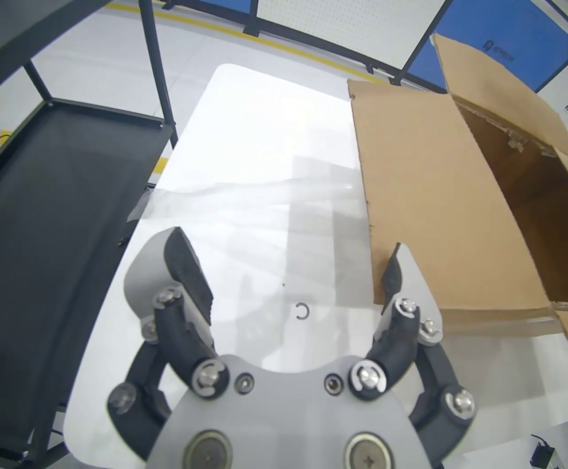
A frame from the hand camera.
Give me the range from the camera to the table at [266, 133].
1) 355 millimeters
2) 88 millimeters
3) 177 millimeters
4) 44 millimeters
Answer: 1
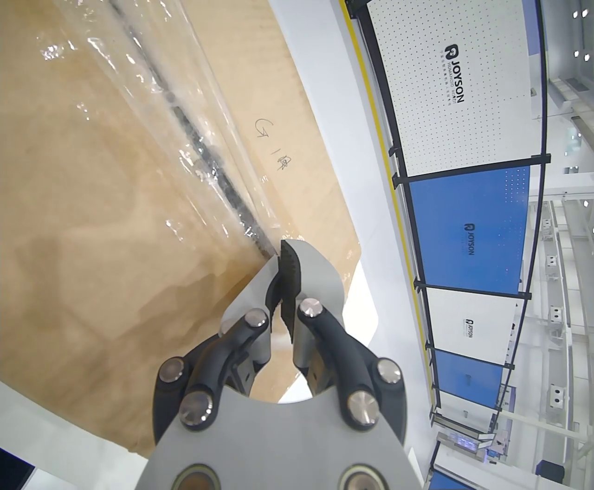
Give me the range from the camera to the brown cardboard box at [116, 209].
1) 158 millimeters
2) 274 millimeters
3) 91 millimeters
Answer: 3
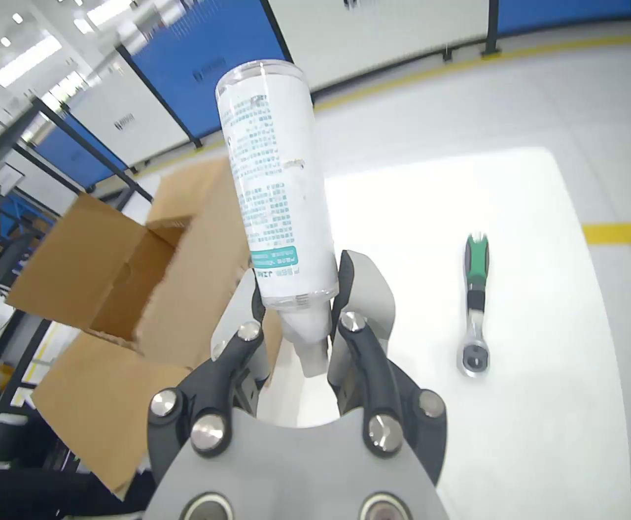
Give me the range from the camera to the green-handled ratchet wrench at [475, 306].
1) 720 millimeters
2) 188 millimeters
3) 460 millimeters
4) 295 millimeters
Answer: 4
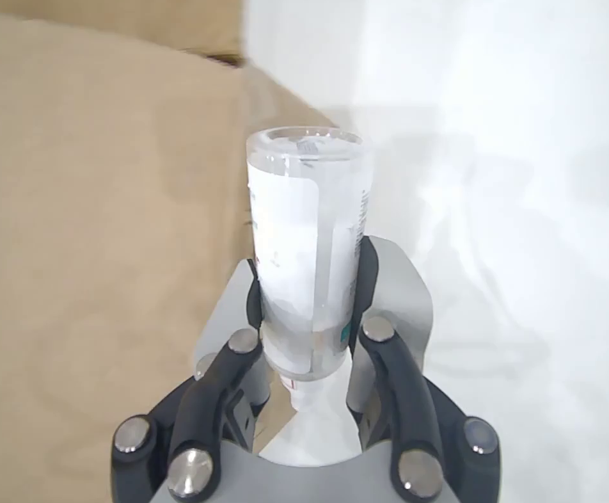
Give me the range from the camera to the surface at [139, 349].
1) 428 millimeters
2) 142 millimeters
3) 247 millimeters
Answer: 2
